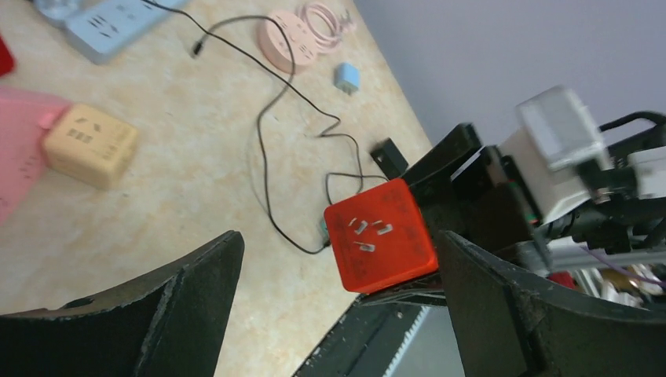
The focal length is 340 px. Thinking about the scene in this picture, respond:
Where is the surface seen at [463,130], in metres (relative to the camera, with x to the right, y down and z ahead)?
(0.086, -0.040, 0.231)

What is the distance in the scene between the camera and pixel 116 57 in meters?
0.40

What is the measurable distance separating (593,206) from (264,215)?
366 millimetres

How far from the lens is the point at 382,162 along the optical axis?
2.109ft

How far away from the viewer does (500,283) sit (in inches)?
3.42

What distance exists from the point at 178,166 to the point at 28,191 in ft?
0.46

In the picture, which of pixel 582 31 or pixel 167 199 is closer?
pixel 167 199

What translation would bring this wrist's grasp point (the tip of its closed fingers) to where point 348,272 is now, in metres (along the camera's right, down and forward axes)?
(0.006, 0.035, 0.069)

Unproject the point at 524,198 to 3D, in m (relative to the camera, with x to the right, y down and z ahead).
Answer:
(0.117, 0.006, 0.212)

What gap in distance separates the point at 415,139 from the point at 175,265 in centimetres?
72.2

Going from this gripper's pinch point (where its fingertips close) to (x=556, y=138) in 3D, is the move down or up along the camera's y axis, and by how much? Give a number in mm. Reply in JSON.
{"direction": "up", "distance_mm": 44}

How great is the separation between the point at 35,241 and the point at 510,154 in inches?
16.04

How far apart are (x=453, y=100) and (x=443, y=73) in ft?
0.23

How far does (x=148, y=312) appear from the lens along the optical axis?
0.07m

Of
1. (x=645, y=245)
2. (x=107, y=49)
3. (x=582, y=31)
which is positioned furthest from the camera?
(x=582, y=31)

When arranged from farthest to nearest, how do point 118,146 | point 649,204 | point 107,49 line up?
1. point 107,49
2. point 118,146
3. point 649,204

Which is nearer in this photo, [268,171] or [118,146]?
[118,146]

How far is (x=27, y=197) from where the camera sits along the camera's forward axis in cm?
31.1

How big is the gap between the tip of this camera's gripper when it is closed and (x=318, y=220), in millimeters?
381

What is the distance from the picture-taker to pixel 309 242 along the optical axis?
505 mm

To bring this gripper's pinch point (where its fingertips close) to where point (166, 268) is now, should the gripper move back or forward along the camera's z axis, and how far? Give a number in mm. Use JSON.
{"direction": "back", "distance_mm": 52}

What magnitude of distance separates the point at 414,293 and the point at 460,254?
0.13 m

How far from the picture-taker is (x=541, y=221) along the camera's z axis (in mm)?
208

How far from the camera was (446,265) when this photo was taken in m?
0.13

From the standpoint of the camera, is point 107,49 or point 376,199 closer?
point 376,199

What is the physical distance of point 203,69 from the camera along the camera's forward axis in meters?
0.47

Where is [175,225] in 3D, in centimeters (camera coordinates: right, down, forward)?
(-18.8, 4.3, 38.9)
